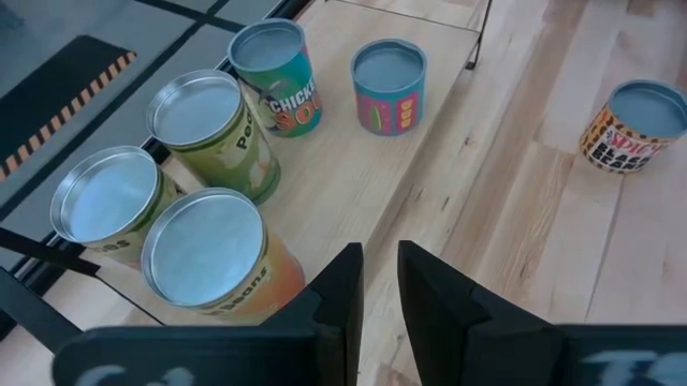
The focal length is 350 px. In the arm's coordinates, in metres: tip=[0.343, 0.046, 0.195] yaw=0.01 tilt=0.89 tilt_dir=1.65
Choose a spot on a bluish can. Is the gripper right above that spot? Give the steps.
Bluish can: pixel (390, 62)
Spot straight below the gripper: (382, 347)
Error right in the image: about 0.020 m
Error up in the image: about 0.216 m
Image right, in the arm's axes = (cos(yaw), sin(yaw)) = (cos(0.01), sin(0.01)) = (1.000, 0.010)
Image up, in the arm's axes = (-sin(yaw), cos(yaw)) = (-0.010, 1.000)
Move = error right * image right + error up * image up = 0.020 * (1.000, 0.010) + 0.216 * (-0.010, 1.000) = (0.018, 0.216) m
Goal = tip + move = (0.343, 0.046) + (0.018, 0.216) = (0.361, 0.262) m
Distance to move = sqrt(0.018^2 + 0.216^2) = 0.217 m
Lined up (within 0.02 m)? 0.217 >= 0.02, so no
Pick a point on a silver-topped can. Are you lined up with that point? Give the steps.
Silver-topped can: pixel (115, 192)
Spot straight below the gripper: (382, 347)
Error right in the image: about -0.163 m
Error up in the image: about 0.076 m
Image right, in the arm's axes = (cos(yaw), sin(yaw)) = (cos(0.01), sin(0.01)) = (1.000, 0.010)
Image up, in the arm's axes = (-sin(yaw), cos(yaw)) = (-0.010, 1.000)
Move = error right * image right + error up * image up = -0.163 * (1.000, 0.010) + 0.076 * (-0.010, 1.000) = (-0.164, 0.074) m
Goal = tip + move = (0.343, 0.046) + (-0.164, 0.074) = (0.179, 0.120) m
Distance to move = sqrt((-0.164)^2 + 0.074^2) = 0.180 m
Lined up (within 0.02 m)? 0.180 >= 0.02, so no
